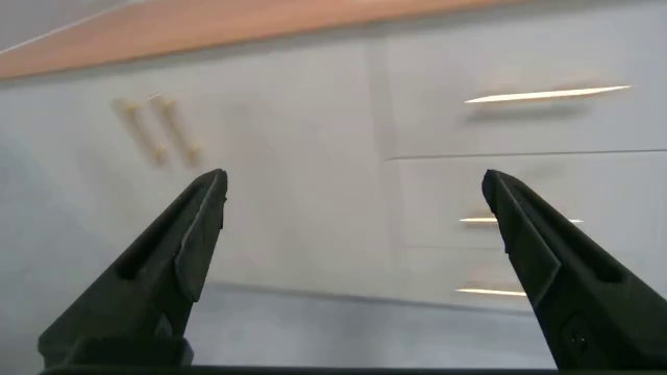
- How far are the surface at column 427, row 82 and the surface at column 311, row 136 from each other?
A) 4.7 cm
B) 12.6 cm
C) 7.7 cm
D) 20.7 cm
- D
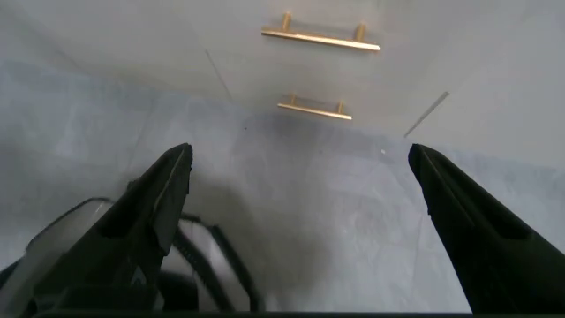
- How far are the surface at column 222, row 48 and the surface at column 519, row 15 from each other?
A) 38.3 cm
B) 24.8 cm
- A
